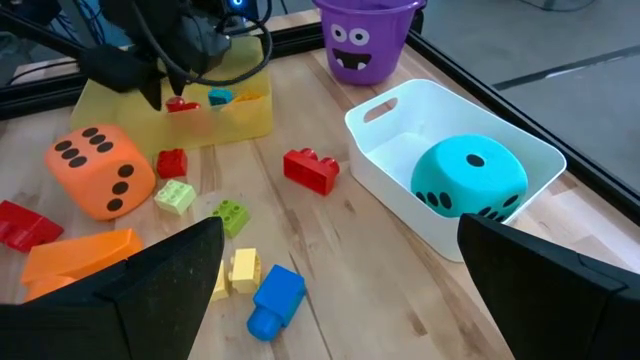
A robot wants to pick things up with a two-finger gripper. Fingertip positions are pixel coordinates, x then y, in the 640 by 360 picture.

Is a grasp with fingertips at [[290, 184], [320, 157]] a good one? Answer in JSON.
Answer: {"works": true}

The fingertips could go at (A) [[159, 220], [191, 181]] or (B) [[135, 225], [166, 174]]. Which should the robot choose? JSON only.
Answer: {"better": "A", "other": "misses"}

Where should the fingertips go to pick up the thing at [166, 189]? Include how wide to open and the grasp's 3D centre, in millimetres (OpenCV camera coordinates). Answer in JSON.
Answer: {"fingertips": [[162, 228], [190, 176]], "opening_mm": 79, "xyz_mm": [-168, 28, 387]}

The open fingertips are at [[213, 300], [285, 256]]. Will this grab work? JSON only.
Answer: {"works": false, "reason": "slips"}

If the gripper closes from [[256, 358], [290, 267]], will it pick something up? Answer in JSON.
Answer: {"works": true}

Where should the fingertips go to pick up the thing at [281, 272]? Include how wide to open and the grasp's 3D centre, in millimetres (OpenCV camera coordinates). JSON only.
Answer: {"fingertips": [[238, 333], [312, 283]], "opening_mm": 78, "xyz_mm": [-38, 119, 297]}

